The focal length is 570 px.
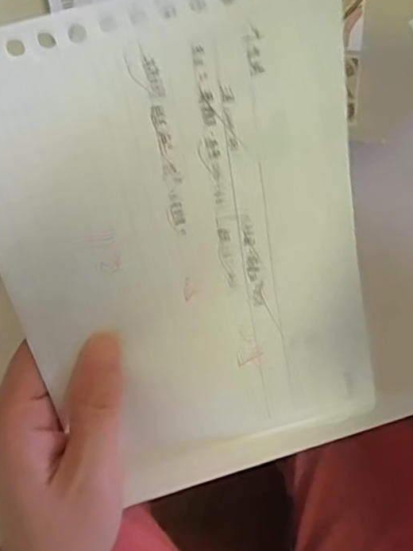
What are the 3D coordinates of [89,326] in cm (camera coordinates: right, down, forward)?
(-4.7, 2.0, 22.6)

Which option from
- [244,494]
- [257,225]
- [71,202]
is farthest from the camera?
[244,494]

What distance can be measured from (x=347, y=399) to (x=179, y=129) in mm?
137

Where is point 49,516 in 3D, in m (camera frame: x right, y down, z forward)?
(-0.059, 0.089, 0.217)

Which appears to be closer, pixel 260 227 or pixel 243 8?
pixel 243 8

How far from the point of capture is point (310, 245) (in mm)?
228

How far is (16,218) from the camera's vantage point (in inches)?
7.54

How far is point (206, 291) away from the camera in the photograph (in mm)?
231

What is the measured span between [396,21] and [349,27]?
0.031 metres

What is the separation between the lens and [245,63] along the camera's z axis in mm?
185

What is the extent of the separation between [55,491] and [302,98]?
0.169 meters

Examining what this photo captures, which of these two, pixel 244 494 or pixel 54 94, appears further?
pixel 244 494

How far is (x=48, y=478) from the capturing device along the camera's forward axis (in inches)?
8.69

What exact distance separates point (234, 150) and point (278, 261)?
5.1cm

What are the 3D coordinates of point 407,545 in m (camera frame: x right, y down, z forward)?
(0.166, 0.223, 0.514)

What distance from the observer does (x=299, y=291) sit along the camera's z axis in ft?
0.775

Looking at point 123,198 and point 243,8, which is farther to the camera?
point 123,198

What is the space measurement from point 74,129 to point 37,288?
0.205 feet

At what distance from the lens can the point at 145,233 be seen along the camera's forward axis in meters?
0.213

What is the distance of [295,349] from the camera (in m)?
0.245

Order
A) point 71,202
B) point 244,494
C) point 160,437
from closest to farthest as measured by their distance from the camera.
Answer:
1. point 71,202
2. point 160,437
3. point 244,494

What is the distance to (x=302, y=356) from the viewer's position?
0.807ft
